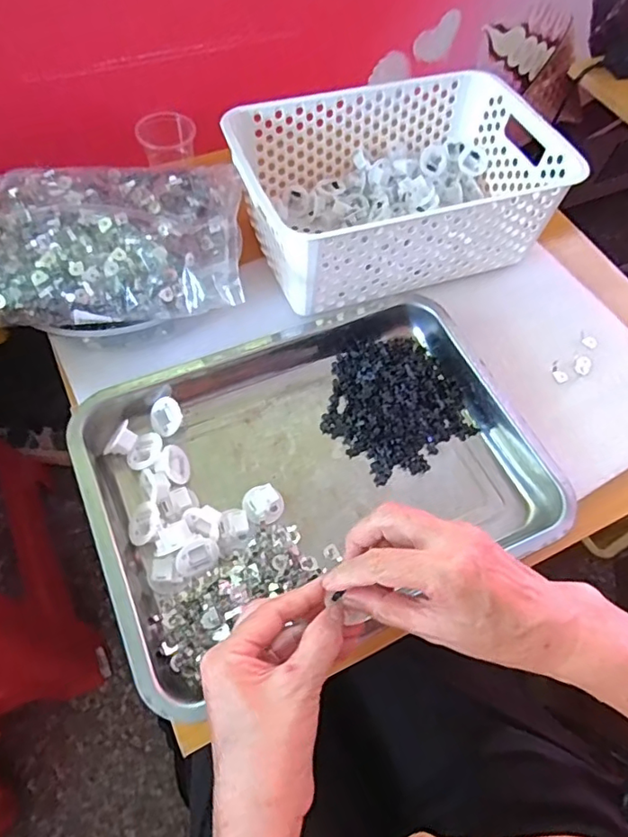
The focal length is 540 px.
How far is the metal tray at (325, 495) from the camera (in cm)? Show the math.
Edges: (127, 659), (542, 448)
Physical size ≈ 40.8 cm
Size in the image = √((542 − 127)² + (659 − 448)²) = 466 px
Depth = focal length × physical size / size in the image = 540 × 40.8 / 466 = 47.3 cm
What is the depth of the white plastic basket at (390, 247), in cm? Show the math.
Edges: (255, 238), (584, 157)
Physical size ≈ 36.7 cm
Size in the image = √((584 − 255)² + (238 − 157)²) = 339 px
Depth = focal length × physical size / size in the image = 540 × 36.7 / 339 = 58.5 cm
